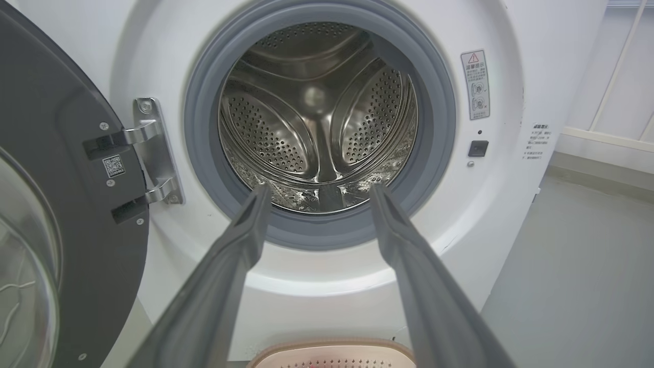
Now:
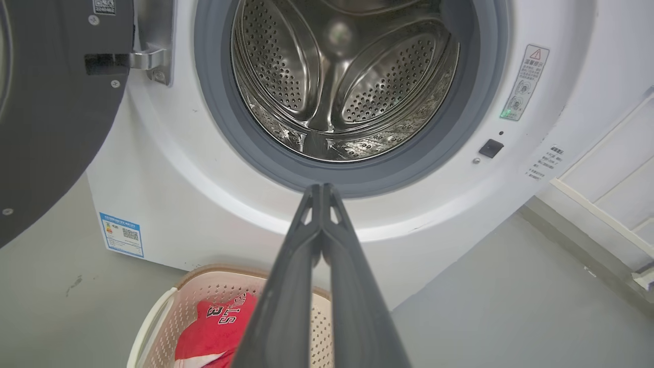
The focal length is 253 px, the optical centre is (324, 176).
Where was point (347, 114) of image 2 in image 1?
[348, 157]
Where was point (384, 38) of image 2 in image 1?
[352, 83]
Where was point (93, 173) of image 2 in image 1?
[144, 295]
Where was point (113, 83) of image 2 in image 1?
[138, 221]
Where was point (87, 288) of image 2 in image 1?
out of view
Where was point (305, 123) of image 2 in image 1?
[315, 179]
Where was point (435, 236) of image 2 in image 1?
[469, 247]
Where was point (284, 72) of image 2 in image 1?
[280, 144]
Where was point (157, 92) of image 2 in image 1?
[176, 211]
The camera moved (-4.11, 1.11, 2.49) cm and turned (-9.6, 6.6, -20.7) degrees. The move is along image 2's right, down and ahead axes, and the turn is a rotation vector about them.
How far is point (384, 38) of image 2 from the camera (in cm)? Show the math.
Same point in image 1: (352, 83)
Lens distortion: small
Without the rotation = (352, 83) rotated by (9.6, -6.6, 20.7) degrees = (365, 46)
Shift in x = 365 - 384 = -19 px
Pixels from centre = 365 - 324 = 41 px
Depth = (focal length * move right - pixels from centre * move ahead) / shift = (253 * (-4.11) - 41 * 2.49) / (-19) = (-1039.83 - 102.09) / (-19) = -1141.92 / (-19) = 60.1 cm
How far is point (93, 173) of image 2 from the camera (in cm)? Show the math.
Same point in image 1: (144, 295)
Lens distortion: too large to triangulate
Depth: about 36.5 cm
